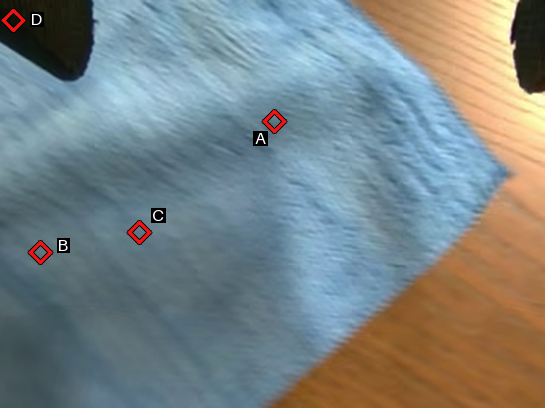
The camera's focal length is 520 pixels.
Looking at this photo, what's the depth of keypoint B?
approximately 22 cm
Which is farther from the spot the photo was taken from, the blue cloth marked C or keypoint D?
the blue cloth marked C
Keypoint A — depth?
approximately 21 cm
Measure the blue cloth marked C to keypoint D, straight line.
approximately 15 cm
